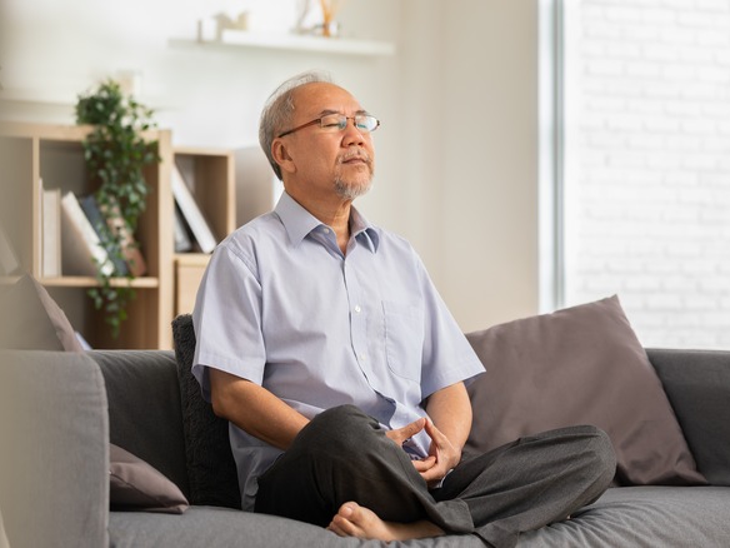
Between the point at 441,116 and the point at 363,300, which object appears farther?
the point at 441,116

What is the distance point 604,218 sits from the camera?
4.55 metres

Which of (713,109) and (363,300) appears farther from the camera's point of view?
(713,109)

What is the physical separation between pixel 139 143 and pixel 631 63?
1.94 meters

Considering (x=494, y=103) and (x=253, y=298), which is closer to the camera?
(x=253, y=298)

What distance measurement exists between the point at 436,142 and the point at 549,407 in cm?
286

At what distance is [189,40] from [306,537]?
3.45m

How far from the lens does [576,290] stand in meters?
4.56

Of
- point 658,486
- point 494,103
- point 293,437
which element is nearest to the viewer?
point 293,437

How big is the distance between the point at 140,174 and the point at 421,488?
268cm

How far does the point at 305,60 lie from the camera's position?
500cm

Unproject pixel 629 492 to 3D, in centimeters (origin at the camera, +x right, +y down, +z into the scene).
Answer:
(51, 42, 221)

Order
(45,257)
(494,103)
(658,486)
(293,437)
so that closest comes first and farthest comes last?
(293,437)
(658,486)
(45,257)
(494,103)

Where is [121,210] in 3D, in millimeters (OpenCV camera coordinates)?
(-911, -237, 4245)

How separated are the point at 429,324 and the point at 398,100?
9.76 ft

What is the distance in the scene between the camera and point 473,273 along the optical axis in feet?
16.0

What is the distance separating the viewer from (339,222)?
7.66 ft

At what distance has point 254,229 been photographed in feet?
7.20

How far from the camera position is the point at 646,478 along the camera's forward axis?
236 cm

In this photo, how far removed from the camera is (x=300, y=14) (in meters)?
4.94

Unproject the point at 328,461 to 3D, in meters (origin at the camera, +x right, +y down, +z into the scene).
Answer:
(-0.06, 0.29, 1.73)

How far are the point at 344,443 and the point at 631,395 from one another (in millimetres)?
922

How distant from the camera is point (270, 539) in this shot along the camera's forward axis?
1605 millimetres
